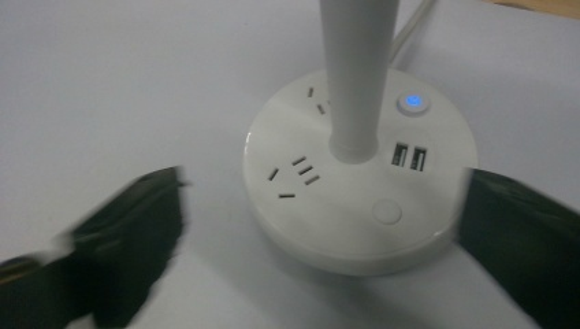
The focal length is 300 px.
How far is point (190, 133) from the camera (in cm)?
20.8
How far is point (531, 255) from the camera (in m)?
0.07
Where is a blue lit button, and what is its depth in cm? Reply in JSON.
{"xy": [413, 103], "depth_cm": 15.5}
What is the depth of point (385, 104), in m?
0.16
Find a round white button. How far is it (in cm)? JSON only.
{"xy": [389, 210], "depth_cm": 13.1}
